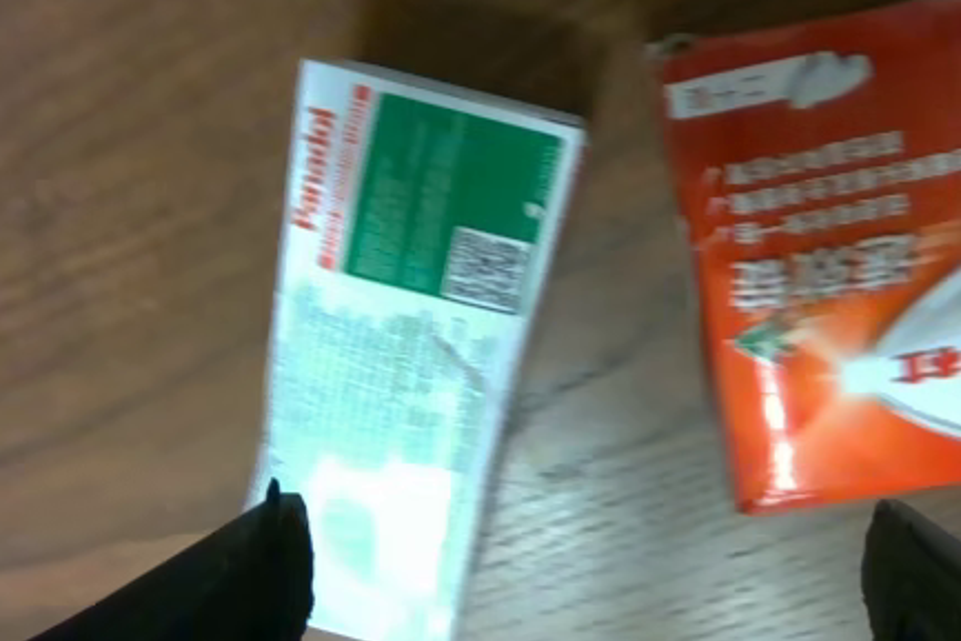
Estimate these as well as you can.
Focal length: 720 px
**What's the lateral misalignment of the red packet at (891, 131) relative to the jaws, in inches?**
1.9 in to the right.

**What's the gripper-frame vertical offset between the gripper's line and the red packet, in inches?**
1.9 in up.

**How far forward is the red packet, measured from the fingertips along where the gripper points, in inches?**
1.6 in.

